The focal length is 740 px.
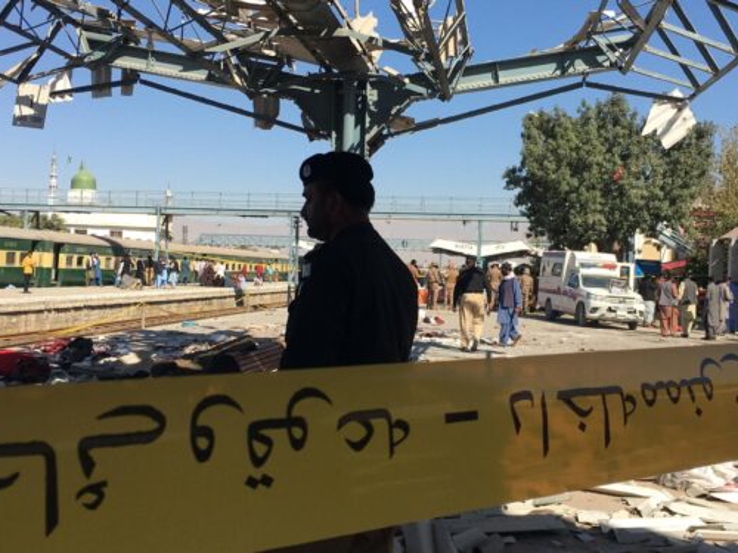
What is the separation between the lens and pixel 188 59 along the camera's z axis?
380 inches

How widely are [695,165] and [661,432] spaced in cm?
3548

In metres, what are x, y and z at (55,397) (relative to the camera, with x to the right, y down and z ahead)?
(-0.70, 0.27, 1.68)

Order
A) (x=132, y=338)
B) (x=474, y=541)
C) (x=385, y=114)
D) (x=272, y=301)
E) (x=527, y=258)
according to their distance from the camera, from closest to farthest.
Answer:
(x=474, y=541) < (x=385, y=114) < (x=132, y=338) < (x=272, y=301) < (x=527, y=258)

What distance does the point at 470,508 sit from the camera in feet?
6.96

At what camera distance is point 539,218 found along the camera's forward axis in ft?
120

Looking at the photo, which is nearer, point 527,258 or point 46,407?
point 46,407

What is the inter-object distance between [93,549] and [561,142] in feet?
115

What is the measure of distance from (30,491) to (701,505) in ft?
16.9

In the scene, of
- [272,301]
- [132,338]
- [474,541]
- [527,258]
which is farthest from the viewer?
[527,258]

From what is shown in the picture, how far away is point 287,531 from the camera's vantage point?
6.09 feet

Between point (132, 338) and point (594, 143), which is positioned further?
point (594, 143)

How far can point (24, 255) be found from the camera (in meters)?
31.9

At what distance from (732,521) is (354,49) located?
6.14 m

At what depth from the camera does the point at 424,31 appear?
8.05 metres

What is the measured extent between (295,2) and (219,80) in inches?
119

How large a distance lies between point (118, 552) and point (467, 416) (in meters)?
1.00

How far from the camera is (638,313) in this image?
24487 mm

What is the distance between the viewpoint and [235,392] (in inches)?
74.0

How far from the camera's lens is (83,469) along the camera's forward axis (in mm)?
1652

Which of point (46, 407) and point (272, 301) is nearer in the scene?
point (46, 407)

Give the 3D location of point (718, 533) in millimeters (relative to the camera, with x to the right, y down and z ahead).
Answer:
(2278, 1676, 4757)

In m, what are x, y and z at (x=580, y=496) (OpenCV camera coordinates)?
(1.62, 1.68, 5.60)
